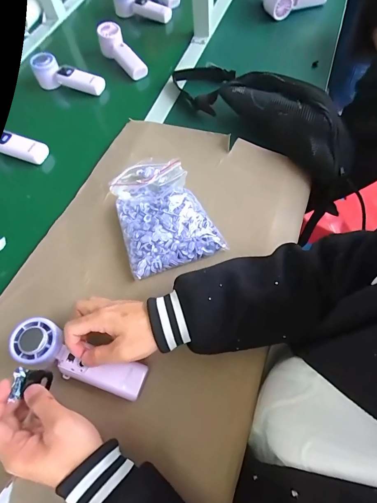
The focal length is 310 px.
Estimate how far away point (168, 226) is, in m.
0.474
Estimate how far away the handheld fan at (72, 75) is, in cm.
69.2
